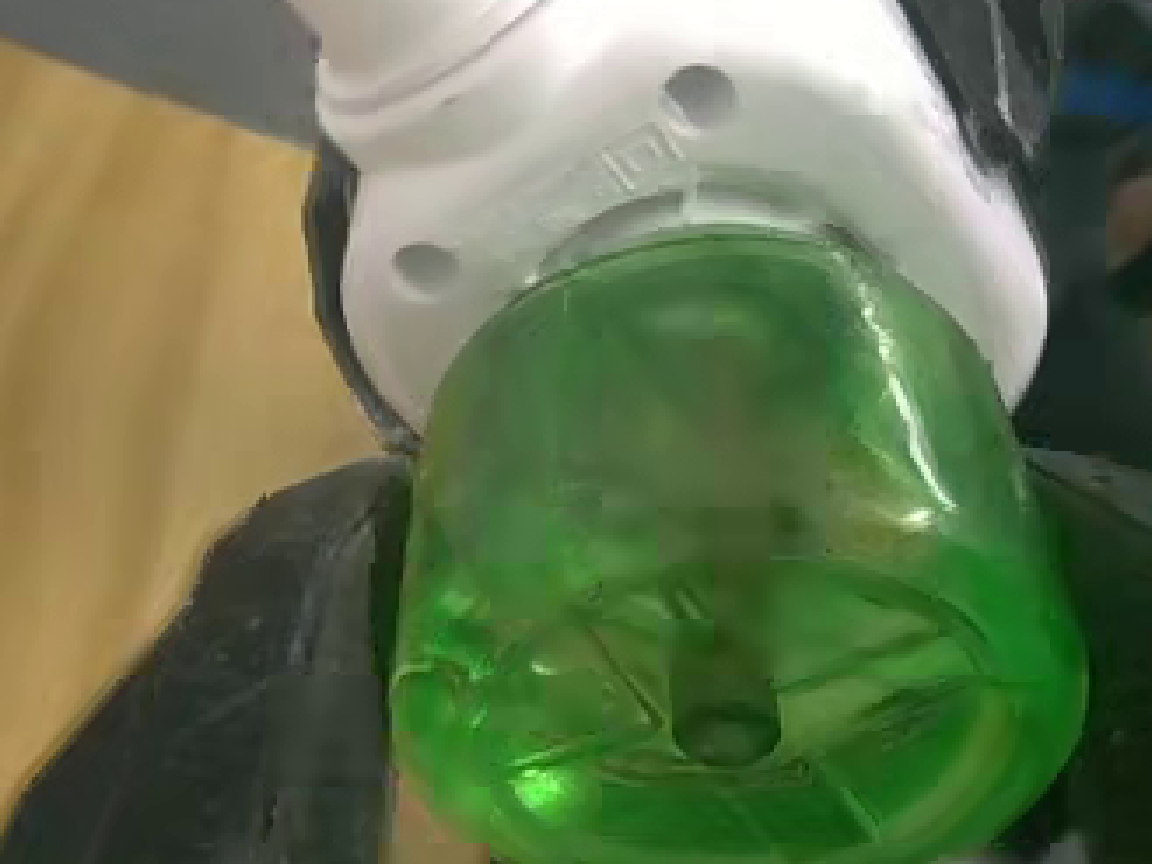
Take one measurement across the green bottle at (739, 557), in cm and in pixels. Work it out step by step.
Actual span ≈ 4.0 cm
Edge pixels: (407, 557), (1055, 557)
Apparent span = 1055 - 407 = 648 px
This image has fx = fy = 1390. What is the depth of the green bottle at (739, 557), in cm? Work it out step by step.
Depth = focal length · actual span / apparent span = 1390 · 4.0 / 648 = 8.6 cm
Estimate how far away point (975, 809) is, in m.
0.087
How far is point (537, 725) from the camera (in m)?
0.087
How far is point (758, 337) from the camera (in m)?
0.087
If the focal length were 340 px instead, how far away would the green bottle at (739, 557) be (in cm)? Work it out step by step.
Depth = focal length · actual span / apparent span = 340 · 4.0 / 648 = 2.1 cm
